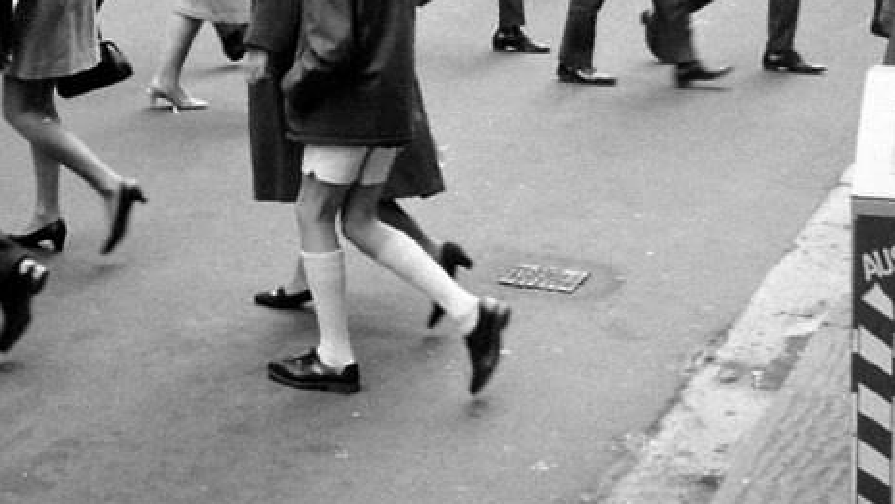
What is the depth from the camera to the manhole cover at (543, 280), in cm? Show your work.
Edges: (498, 275), (586, 283)
Actual span across the line of sight ≈ 28.7 cm
Span in the image = sqrt((586 - 498)^2 + (283 - 275)^2) = 88 px
Focal length ≈ 2000 px
Depth = focal length * actual span / span in the image = 2000 * 28.7 / 88 = 652.3 cm
